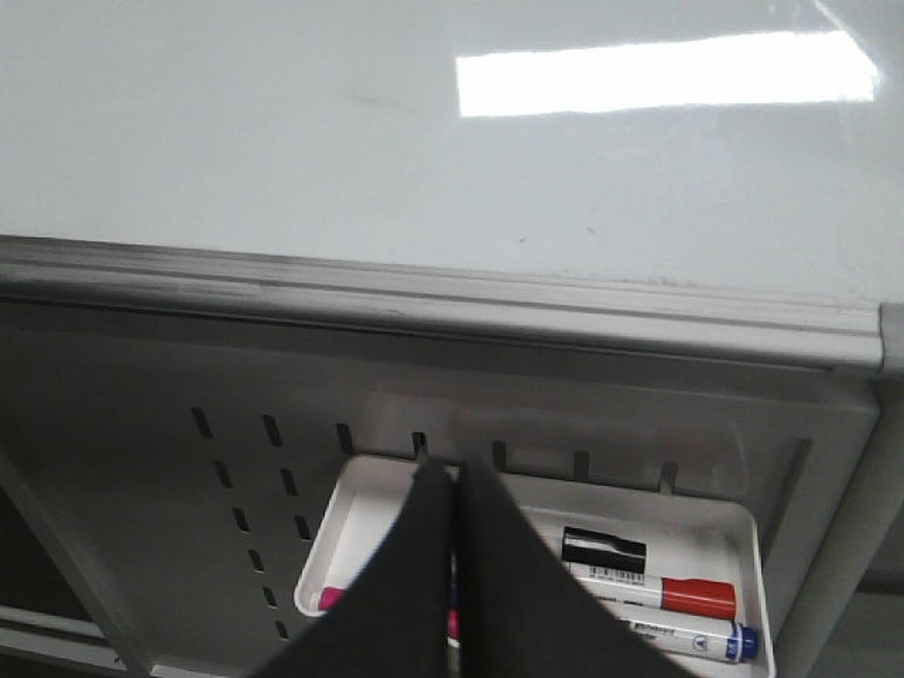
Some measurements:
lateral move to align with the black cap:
7.1 centimetres right.
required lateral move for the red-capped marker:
Right.
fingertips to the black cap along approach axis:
16.8 centimetres.
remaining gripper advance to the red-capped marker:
14.5 centimetres.
